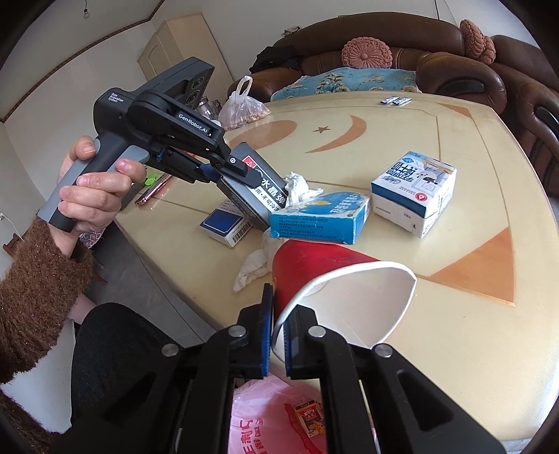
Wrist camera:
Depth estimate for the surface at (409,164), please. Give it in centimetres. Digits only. 18.6
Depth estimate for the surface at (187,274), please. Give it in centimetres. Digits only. 25.5
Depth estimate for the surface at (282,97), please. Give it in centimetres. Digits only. 118.2
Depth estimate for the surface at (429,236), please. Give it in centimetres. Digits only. 17.2
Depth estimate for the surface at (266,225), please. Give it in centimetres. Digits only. 22.0
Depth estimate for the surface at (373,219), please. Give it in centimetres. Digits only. 21.3
